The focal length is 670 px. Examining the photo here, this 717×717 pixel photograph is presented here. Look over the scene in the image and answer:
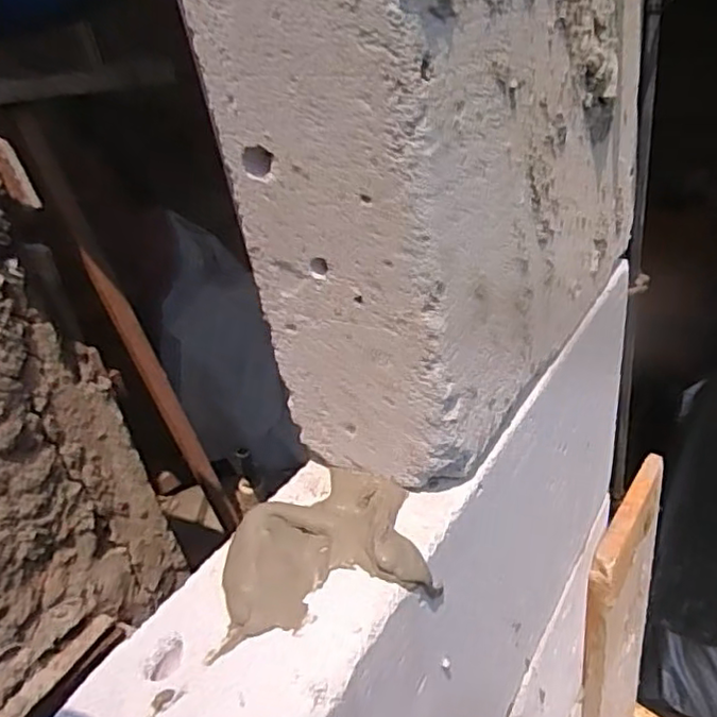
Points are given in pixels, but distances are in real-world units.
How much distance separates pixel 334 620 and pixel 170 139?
2176 millimetres

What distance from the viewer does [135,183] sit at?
7.303 ft

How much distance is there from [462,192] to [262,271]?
0.246 feet

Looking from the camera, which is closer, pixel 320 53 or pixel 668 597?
pixel 320 53

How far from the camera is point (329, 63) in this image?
19.0cm

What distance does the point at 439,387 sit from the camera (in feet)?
0.741

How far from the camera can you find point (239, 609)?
0.722 ft

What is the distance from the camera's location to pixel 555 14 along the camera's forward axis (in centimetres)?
24.9

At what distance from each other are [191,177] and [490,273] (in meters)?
2.118

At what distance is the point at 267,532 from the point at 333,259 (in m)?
0.098

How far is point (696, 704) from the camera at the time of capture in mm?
1743

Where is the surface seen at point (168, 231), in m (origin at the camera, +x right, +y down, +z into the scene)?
(-0.562, -0.383, 2.245)

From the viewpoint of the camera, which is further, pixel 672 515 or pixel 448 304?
pixel 672 515

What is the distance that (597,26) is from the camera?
0.289 metres

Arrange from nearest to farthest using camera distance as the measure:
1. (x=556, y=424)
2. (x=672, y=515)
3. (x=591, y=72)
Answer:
(x=591, y=72)
(x=556, y=424)
(x=672, y=515)

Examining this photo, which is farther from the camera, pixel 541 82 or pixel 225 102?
pixel 541 82

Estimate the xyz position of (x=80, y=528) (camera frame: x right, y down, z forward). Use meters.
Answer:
(-0.463, 0.298, 1.215)

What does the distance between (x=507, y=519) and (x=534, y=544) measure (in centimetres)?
6.5

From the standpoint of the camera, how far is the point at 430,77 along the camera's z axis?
185 millimetres

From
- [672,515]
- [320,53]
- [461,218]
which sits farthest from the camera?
[672,515]

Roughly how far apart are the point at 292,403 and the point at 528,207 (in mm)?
120

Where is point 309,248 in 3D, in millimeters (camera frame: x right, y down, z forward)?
(-13, -35, 227)

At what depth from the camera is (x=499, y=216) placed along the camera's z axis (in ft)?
0.784
